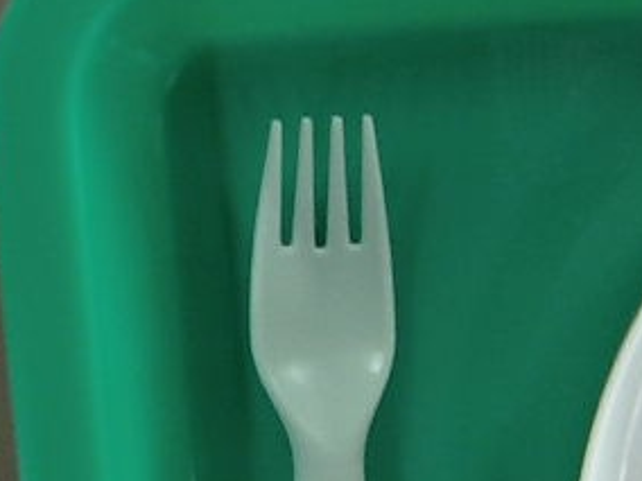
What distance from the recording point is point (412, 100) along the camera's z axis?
19.0cm

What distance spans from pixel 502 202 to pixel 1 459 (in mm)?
104

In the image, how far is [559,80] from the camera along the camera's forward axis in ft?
0.63

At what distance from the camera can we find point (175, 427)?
18.8 centimetres

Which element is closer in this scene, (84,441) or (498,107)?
(84,441)

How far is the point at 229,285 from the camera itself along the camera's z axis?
191 mm

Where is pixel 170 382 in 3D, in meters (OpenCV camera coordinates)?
(-0.027, 0.025, 0.186)

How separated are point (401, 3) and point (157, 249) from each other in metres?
0.06

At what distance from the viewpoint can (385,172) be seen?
19.1cm

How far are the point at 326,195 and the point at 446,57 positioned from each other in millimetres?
33

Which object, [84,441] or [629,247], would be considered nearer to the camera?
[84,441]

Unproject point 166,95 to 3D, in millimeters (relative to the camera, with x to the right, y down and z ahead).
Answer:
(-27, -25, 182)

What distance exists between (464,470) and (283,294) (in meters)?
0.05

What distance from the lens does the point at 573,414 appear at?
0.653ft

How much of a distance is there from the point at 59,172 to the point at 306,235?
0.05 metres

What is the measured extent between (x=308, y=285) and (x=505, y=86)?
51mm

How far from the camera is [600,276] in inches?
7.73

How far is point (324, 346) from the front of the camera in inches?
7.37

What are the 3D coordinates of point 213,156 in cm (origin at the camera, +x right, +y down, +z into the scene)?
(-1.9, -1.5, 18.8)

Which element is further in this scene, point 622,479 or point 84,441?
point 622,479

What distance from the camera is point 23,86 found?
15.5 cm
